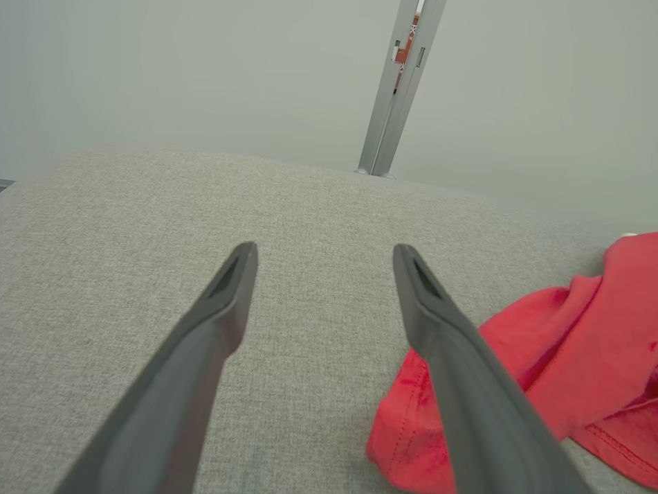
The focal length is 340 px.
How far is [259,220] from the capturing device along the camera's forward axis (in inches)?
12.15

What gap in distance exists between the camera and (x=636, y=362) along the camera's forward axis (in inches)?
8.39

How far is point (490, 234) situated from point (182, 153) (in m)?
0.369

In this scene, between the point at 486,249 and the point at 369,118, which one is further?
the point at 369,118

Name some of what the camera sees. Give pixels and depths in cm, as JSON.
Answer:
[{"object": "garment", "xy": [619, 343], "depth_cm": 21.5}]

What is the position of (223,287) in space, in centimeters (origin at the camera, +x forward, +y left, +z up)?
(8.8, 2.8, -1.1)

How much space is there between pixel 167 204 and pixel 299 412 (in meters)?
0.220

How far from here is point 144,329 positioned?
0.205m

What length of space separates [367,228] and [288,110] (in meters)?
0.451

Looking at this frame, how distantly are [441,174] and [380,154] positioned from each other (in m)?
0.151

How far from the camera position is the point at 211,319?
0.254 ft

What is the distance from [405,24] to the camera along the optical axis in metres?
0.597

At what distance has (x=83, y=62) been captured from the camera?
1.971 ft

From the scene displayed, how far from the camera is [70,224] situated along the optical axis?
0.874 feet

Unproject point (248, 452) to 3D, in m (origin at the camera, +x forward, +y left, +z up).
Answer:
(0.169, 0.040, -0.103)

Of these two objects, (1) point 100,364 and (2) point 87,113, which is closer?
(1) point 100,364

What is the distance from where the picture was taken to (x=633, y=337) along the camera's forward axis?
222 millimetres

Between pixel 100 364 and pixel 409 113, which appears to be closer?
pixel 100 364
